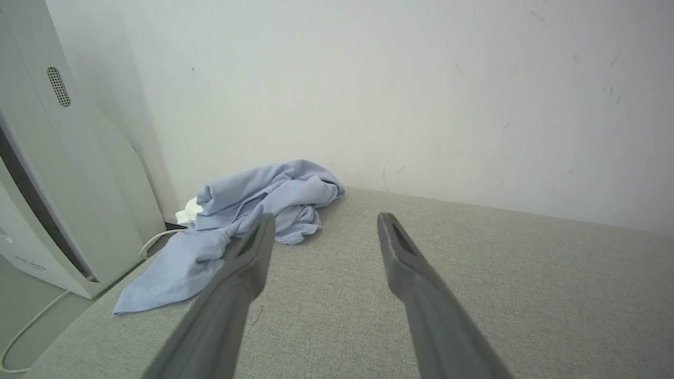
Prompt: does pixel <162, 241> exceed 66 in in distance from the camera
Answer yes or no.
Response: no

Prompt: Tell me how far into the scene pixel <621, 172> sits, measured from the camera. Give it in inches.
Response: 20.1

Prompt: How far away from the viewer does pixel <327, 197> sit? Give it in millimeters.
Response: 403

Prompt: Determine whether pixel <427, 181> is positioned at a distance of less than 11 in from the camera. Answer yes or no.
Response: no

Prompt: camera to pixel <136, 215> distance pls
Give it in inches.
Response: 33.7

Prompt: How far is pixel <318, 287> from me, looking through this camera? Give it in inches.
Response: 11.2

